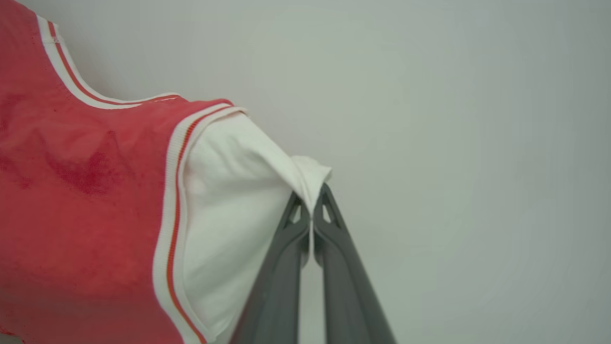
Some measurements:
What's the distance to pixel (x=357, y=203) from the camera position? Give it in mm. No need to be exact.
248
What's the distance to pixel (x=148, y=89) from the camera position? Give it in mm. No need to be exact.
239
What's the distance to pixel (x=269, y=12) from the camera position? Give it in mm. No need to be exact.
200
